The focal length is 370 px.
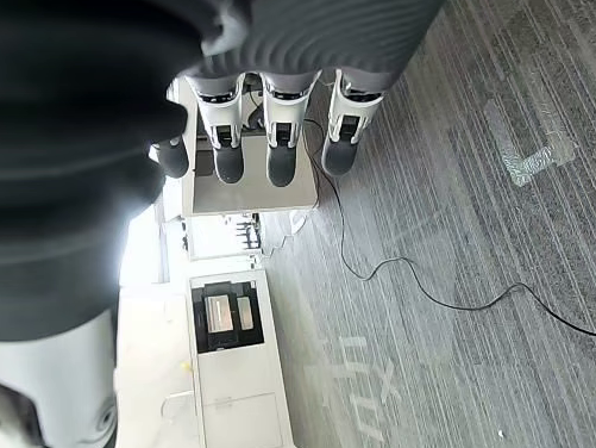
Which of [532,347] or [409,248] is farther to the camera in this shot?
[409,248]

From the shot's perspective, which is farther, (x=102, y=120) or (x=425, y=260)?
(x=425, y=260)

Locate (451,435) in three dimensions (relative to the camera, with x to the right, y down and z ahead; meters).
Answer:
(0.416, 0.582, 1.103)

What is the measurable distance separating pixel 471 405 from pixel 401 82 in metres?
0.946

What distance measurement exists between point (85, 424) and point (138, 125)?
9.6 centimetres

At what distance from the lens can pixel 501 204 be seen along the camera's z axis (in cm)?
91.6

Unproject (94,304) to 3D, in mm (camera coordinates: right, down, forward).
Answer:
(-43, 17, 75)

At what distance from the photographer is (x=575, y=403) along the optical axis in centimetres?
78.1

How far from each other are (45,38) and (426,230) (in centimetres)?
118.7

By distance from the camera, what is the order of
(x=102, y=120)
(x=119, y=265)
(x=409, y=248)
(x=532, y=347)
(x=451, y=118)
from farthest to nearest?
(x=409, y=248), (x=451, y=118), (x=532, y=347), (x=119, y=265), (x=102, y=120)

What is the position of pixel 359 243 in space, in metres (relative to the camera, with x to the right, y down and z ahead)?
(0.244, 0.079, 1.557)

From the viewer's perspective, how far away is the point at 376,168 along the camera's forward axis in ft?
4.652

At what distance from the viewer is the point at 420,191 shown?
46.51 inches

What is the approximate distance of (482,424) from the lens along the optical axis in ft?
3.266

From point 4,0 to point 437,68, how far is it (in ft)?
3.924

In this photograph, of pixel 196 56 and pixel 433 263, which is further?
pixel 433 263

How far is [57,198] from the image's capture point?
0.056m

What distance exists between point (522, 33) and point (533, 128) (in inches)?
7.77

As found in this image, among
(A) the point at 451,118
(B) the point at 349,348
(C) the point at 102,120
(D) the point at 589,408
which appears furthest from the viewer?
(B) the point at 349,348

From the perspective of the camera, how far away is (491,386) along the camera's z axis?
38.03 inches

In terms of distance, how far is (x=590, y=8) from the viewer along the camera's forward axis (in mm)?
716

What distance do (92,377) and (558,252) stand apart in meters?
0.896

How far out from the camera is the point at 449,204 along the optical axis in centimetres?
107.4
